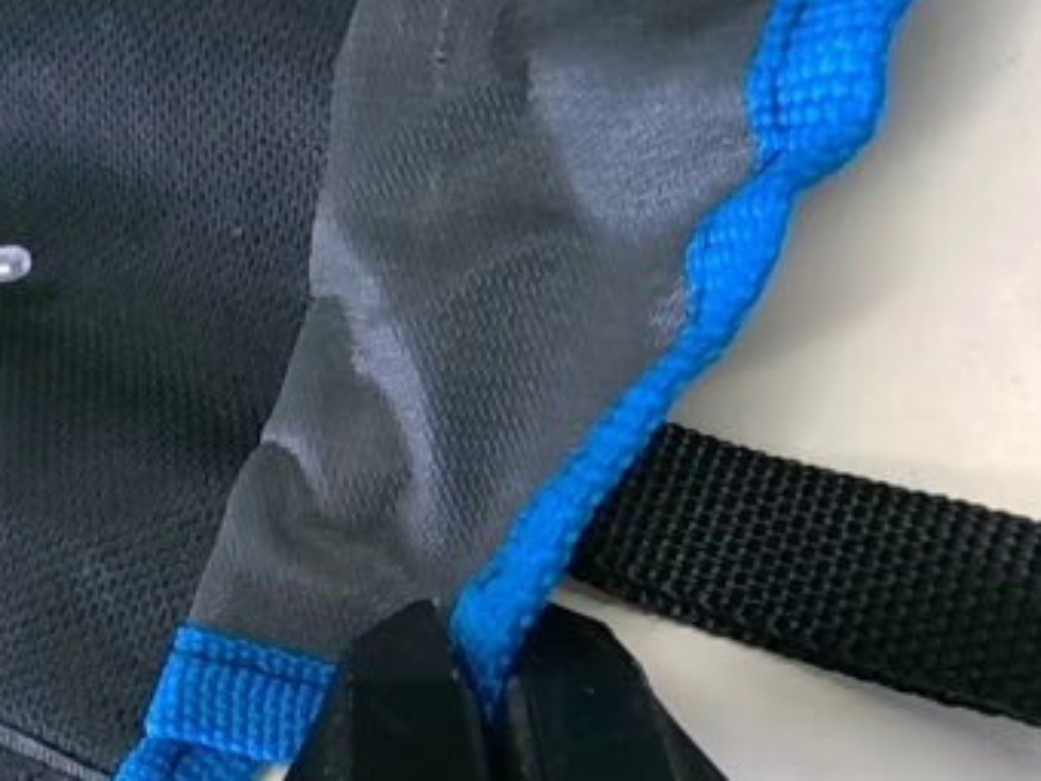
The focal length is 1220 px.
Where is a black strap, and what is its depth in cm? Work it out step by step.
Position in the image: (901, 586)
Edge pixels: (852, 677), (902, 487)
Span in the image = √((902 − 852)² + (677 − 487)²) = 196 px
Actual span ≈ 1.5 cm
Depth = focal length × actual span / span in the image = 1220 × 1.5 / 196 = 9.3 cm
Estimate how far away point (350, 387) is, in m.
0.11
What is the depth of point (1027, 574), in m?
0.09
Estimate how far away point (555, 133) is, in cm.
10.0
